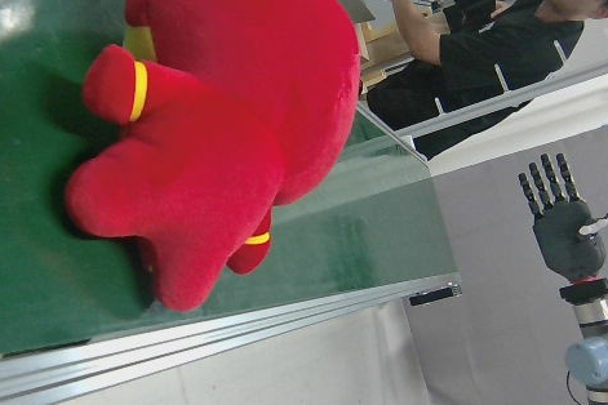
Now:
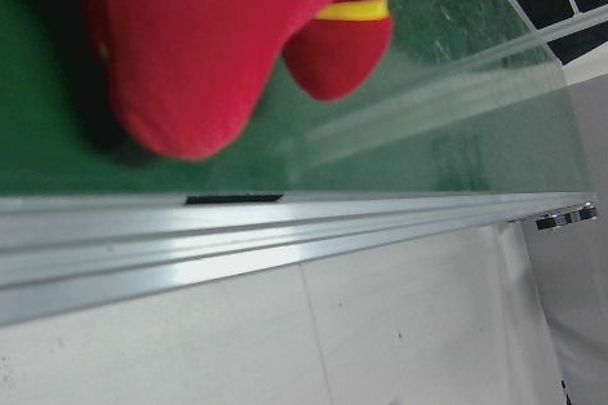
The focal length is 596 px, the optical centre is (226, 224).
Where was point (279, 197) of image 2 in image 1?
[88, 339]
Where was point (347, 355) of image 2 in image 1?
out of view
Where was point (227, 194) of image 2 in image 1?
[40, 345]
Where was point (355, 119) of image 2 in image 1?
hidden
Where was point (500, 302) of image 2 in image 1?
[379, 374]
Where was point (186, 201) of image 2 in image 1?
[3, 356]
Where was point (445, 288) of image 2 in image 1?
[323, 364]
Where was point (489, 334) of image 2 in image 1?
out of view
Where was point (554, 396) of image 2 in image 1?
out of view
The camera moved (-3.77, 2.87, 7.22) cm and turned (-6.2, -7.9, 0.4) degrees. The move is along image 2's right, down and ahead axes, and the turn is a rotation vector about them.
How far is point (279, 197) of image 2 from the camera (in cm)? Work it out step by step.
In image 1: (88, 339)
Lens distortion: small
Without the rotation = (88, 339) rotated by (6.2, 7.9, -0.4) degrees = (174, 272)
Shift in x = 174 - 279 = -105 px
Pixels from centre = 174 - 226 = -52 px
Depth = (focal length * move right - pixels from centre * move ahead) / shift = (596 * (-3.77) - (-52) * 7.22) / (-105) = (-2246.92 - (-375.44)) / (-105) = -1871.48 / (-105) = 17.8 cm
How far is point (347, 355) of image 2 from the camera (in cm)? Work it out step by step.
In image 1: out of view, so can't triangulate
Depth ≈ 62.6 cm
